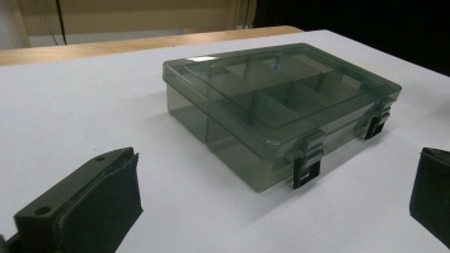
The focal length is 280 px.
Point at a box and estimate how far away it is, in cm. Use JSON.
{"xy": [276, 104], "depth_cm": 21.6}
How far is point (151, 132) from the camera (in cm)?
23.1
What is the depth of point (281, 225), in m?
0.18
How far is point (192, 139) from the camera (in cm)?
23.2
